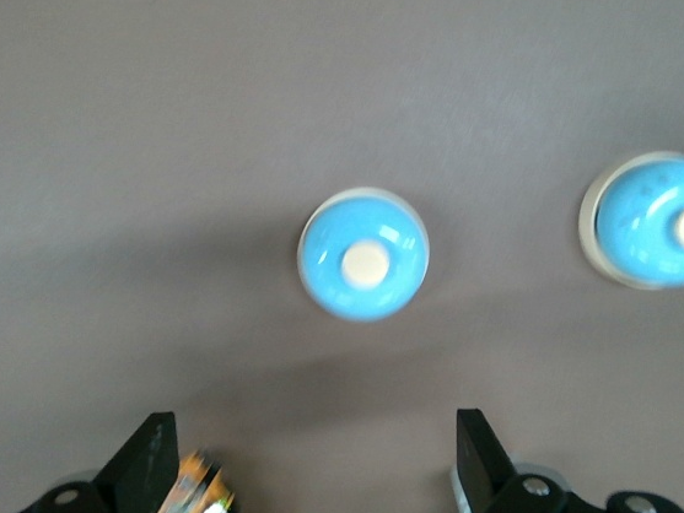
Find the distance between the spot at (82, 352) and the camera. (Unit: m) 0.257 m.
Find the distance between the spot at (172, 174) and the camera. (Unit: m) 0.241 m.
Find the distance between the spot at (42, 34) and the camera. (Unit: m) 0.234 m.
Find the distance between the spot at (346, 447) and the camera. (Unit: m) 0.258 m.
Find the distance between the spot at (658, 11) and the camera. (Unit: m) 0.219 m.
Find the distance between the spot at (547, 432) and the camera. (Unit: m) 0.252 m.
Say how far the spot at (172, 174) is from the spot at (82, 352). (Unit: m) 0.109 m.
